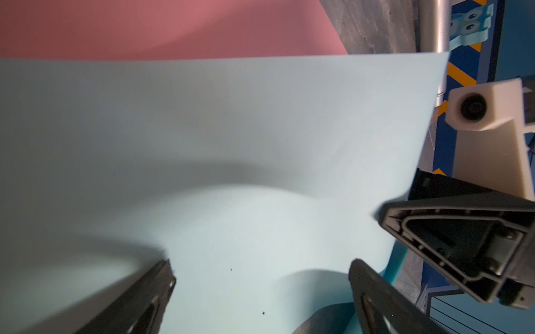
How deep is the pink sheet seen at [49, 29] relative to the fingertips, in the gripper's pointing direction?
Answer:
1.5 centimetres
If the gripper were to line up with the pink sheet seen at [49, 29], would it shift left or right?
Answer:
Left
